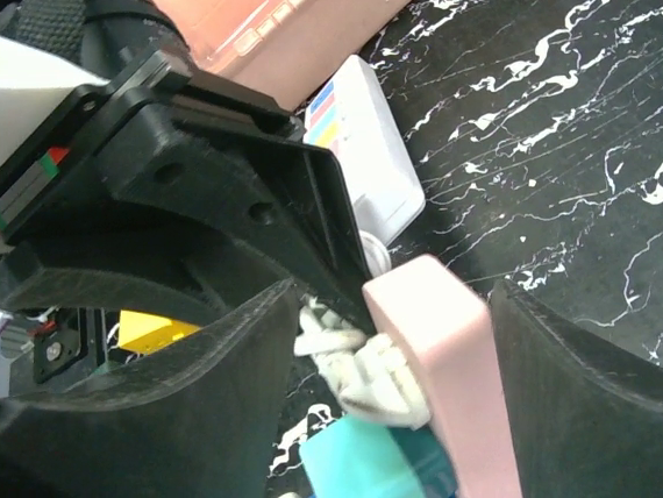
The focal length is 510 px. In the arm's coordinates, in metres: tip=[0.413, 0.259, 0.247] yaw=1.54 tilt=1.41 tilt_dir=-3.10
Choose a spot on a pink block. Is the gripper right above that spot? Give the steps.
Pink block: at (447, 382)
Where the gripper would land: (414, 306)
Error right in the image ≈ 0.008 m
Error up in the image ≈ -0.023 m
Image right, in the arm's axes = (cos(yaw), sin(yaw)) = (cos(1.54), sin(1.54)) = (0.031, 1.000)
Image up, in the arm's axes = (-sin(yaw), cos(yaw)) = (-1.000, 0.031)
Move = error right × image right + error up × image up = 0.008 × (0.031, 1.000) + (-0.023) × (-1.000, 0.031) = (0.023, 0.007) m
Target = tip + move = (0.413, 0.259) + (0.023, 0.007) = (0.436, 0.266) m
Distance to move = √(0.023² + 0.007²) = 0.024 m
Lined up (within 0.02 m)? 0.024 ≥ 0.02, so no
